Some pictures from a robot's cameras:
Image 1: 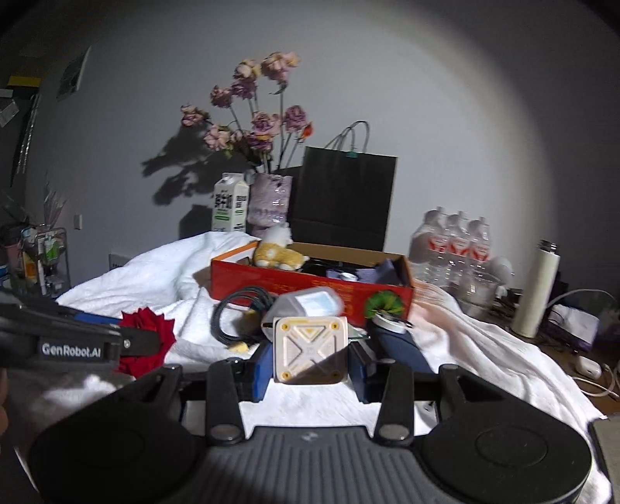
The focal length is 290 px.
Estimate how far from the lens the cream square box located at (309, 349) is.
4.9 inches

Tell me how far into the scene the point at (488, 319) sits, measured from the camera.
22.2 inches

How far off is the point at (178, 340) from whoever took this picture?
12.4 inches

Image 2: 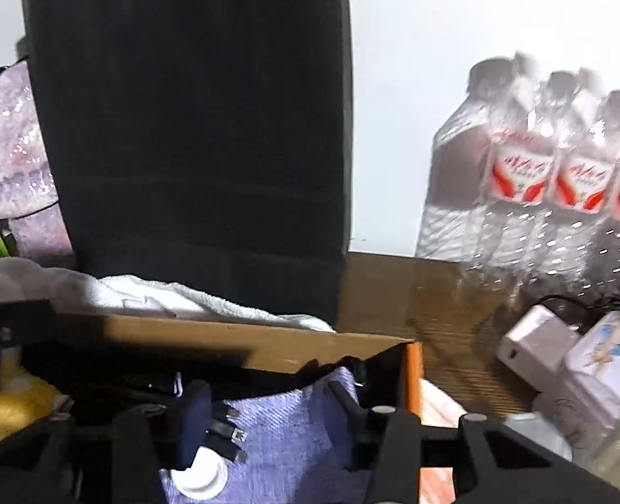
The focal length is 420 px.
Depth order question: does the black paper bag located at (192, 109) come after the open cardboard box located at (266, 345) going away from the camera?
yes

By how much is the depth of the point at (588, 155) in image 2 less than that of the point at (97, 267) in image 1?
37.3 inches

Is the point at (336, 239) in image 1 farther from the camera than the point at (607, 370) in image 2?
yes

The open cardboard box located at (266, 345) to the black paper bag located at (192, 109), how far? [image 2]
6.7 inches

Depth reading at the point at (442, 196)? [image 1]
28.8 inches

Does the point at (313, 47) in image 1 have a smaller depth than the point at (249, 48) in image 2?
no

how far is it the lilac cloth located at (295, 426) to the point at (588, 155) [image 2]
12.9 inches

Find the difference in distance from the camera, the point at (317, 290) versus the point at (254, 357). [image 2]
4.0 inches

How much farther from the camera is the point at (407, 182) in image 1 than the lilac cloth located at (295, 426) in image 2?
20.9 inches

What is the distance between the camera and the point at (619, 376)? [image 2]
9.0 inches

